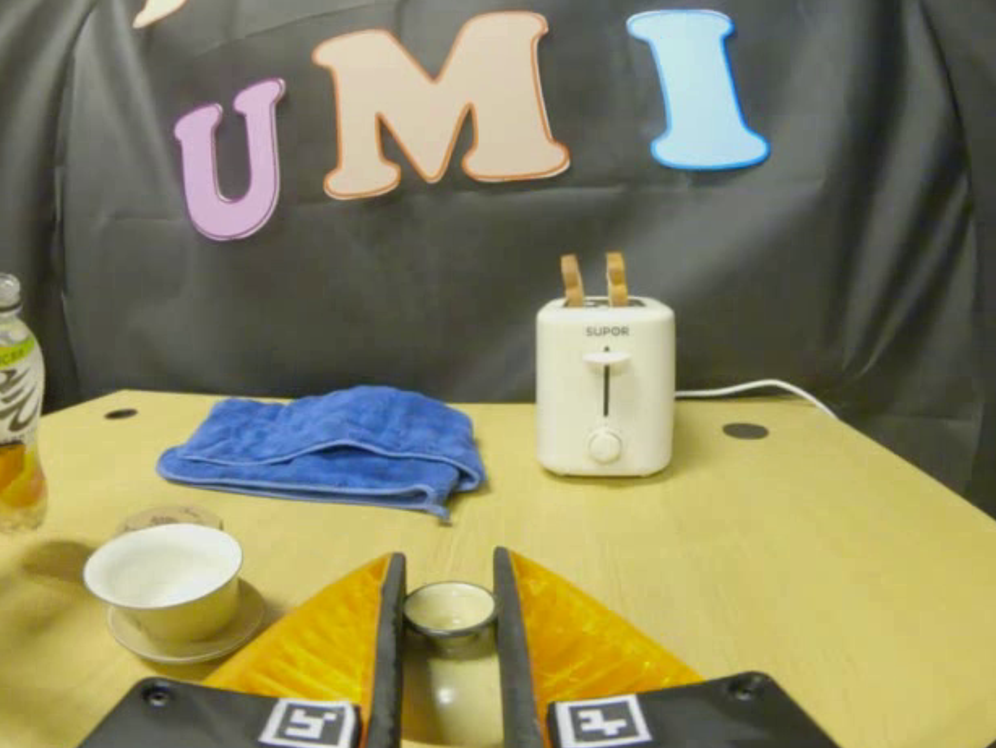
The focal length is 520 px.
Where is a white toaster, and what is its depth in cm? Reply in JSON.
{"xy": [607, 343], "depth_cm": 39.6}
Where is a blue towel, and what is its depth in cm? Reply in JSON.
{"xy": [369, 445], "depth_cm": 44.5}
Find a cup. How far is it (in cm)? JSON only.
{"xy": [161, 570], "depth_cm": 23.5}
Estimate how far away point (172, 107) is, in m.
0.789
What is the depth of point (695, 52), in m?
0.524
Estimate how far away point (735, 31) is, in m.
0.494
